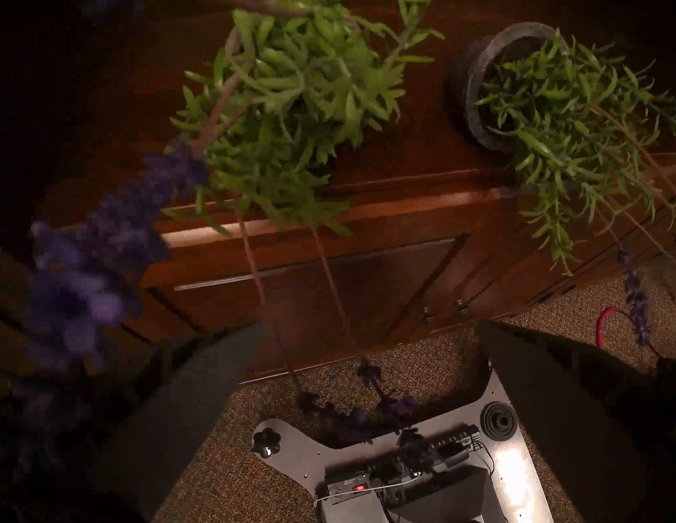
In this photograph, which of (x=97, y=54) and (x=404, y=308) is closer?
(x=97, y=54)

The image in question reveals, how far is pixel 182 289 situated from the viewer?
0.264m

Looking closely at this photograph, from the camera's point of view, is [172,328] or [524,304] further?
[524,304]

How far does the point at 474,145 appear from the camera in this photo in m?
0.256

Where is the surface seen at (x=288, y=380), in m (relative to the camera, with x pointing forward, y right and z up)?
(0.876, -0.135, -0.322)

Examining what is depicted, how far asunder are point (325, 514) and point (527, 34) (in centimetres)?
87.4

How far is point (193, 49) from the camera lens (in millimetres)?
289

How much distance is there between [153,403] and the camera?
2.67 inches

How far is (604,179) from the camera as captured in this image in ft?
0.497

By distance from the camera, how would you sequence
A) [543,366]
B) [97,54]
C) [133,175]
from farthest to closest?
[97,54] → [133,175] → [543,366]

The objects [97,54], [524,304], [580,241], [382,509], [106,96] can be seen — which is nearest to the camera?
[106,96]

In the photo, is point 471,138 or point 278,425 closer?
point 471,138

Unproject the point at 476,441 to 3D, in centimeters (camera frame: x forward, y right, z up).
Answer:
(72.2, 32.3, -43.6)

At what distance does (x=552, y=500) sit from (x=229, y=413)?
3.023ft

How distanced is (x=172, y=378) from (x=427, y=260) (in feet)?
0.973

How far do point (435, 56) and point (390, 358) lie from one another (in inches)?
31.02

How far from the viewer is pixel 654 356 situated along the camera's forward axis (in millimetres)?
946

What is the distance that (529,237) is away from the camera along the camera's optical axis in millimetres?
348

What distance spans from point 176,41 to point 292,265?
0.870 ft

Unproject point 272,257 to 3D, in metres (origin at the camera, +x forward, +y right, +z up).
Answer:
(0.249, -0.051, 0.002)

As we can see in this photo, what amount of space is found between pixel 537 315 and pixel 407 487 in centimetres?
68.4

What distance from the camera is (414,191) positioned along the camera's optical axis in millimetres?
237

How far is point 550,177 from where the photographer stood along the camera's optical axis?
18.2 cm
